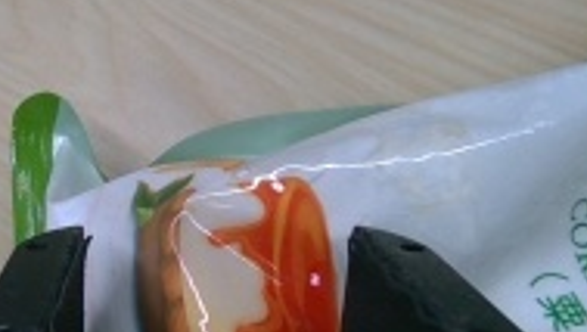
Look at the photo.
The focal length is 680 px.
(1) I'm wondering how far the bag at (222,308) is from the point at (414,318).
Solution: 31 mm
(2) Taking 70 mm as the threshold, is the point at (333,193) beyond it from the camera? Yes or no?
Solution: yes
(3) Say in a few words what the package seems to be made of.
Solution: Thin, glossy plastic film
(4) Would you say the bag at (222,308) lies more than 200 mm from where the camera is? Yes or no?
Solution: no
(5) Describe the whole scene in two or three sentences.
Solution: A shiny white and green package with an orange and brown picture printed on it lies on a light wood-grain surface. Two black gripper fingers reach in from the bottom of the view, on either side of the printed picture. Some green lettering is partly visible at the right edge.
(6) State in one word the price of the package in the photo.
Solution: Unknown
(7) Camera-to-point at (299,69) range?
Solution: 193 mm
